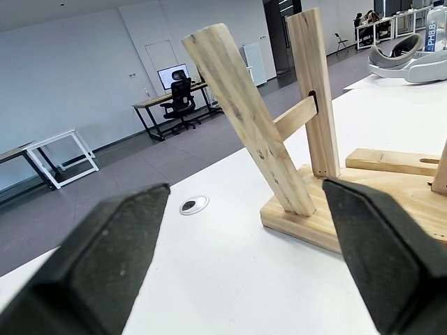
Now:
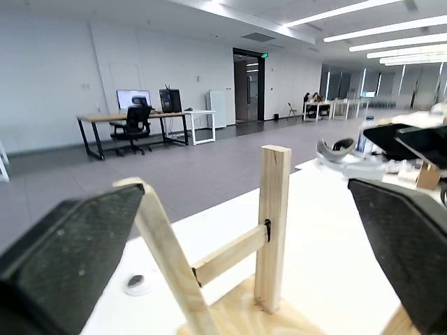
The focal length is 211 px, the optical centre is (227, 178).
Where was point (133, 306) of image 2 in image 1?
[191, 220]
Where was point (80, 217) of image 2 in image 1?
on the gripper
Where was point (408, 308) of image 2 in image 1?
on the gripper
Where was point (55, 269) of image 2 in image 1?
on the gripper
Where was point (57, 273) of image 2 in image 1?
on the gripper
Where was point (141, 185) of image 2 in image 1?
on the gripper
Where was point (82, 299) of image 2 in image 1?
on the gripper
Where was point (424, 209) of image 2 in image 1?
on the gripper
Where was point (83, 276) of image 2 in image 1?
on the gripper
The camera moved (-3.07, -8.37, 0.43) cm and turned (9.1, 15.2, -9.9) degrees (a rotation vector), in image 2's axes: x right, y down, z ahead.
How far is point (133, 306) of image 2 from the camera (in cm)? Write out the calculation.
In image 1: (191, 220)
Lens distortion: small
Corrected for the turn = (191, 220) rotated by (-9.1, -15.2, 9.9) degrees = (115, 249)
Shift in y = 249 − 306 = -57 px
Pixels from centre = 249 − 178 = 71 px
Depth = (focal length × move down − pixels from centre × move ahead) ÷ shift = (211 × (-8.37) − 71 × 0.43) ÷ (-57) = (-1766.07 − 30.53) ÷ (-57) = -1796.6 ÷ (-57) = 31.5 cm
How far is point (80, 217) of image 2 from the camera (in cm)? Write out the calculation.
In image 1: it moves with the camera, so can't triangulate
Depth ≈ 5.8 cm
